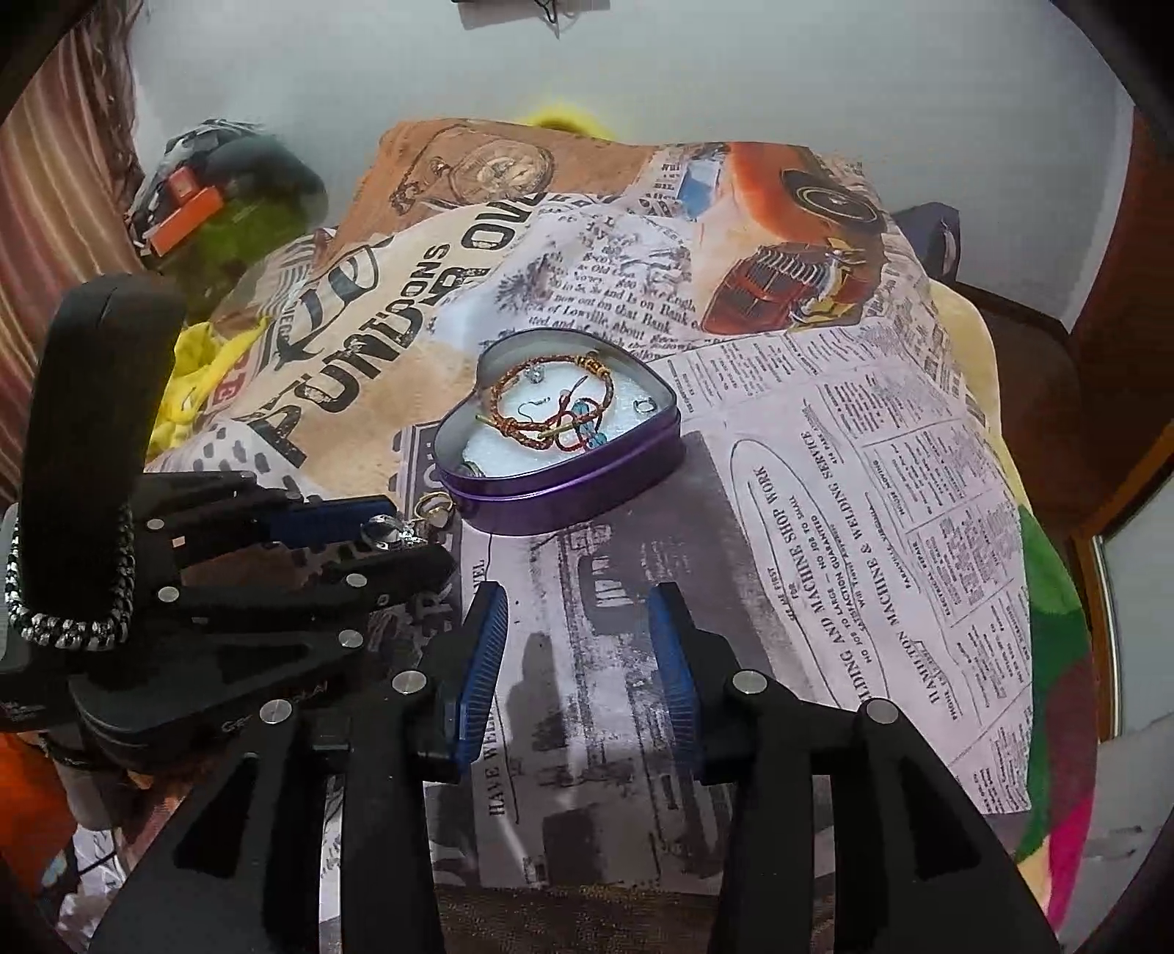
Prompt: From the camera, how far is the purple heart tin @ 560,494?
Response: Depth: 0.167 metres.

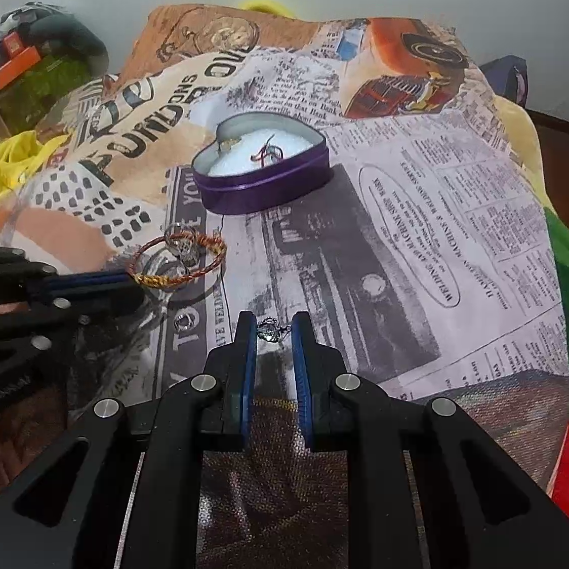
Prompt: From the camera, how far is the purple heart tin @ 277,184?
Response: Depth: 0.208 metres.

